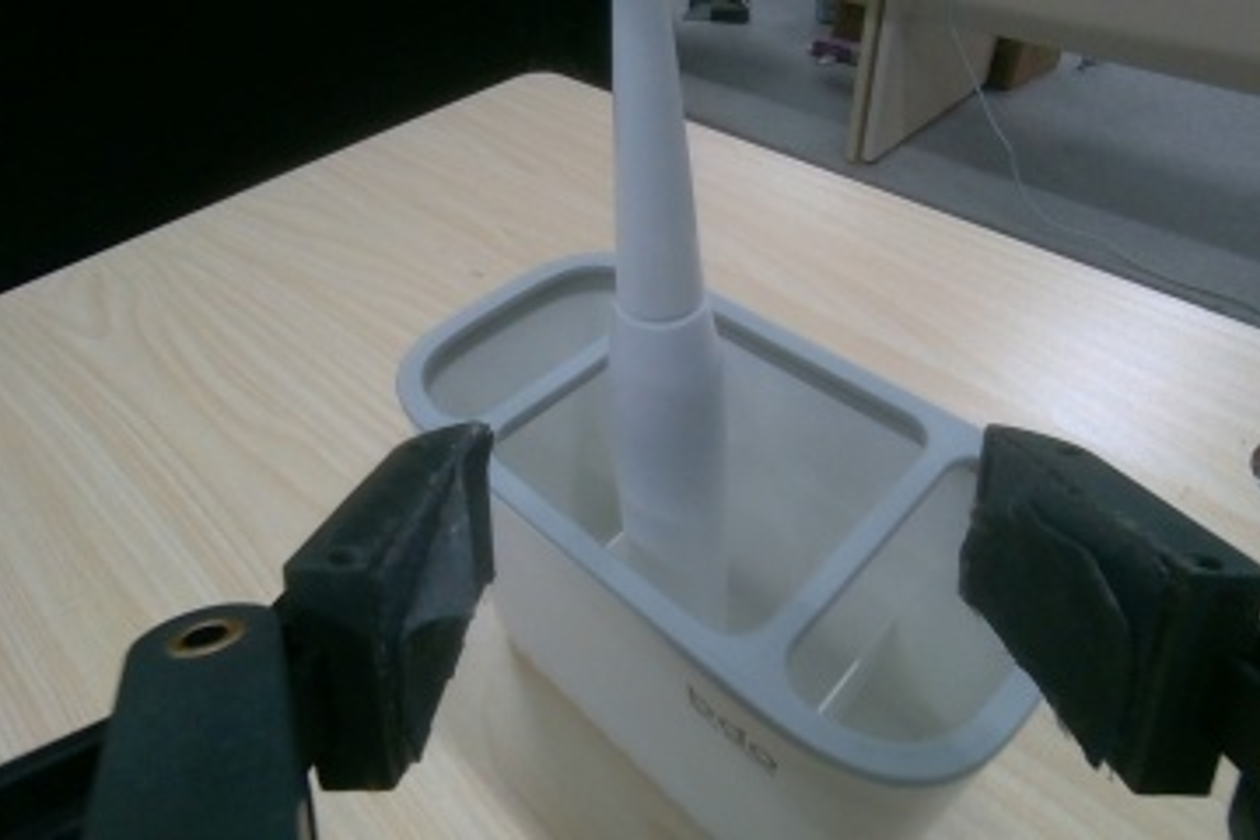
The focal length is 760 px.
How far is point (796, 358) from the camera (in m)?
0.18
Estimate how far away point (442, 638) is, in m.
0.08
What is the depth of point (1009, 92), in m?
2.11
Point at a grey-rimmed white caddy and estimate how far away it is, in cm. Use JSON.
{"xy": [743, 736], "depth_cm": 13.2}
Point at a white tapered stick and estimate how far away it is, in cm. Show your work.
Location: (663, 351)
Edge pixels: (617, 309), (712, 309)
Apparent span = 712 - 617 = 95 px
Physical span ~ 1.6 cm
Distance from the camera = focal length * physical span / apparent span = 760 * 1.6 / 95 = 12.8 cm
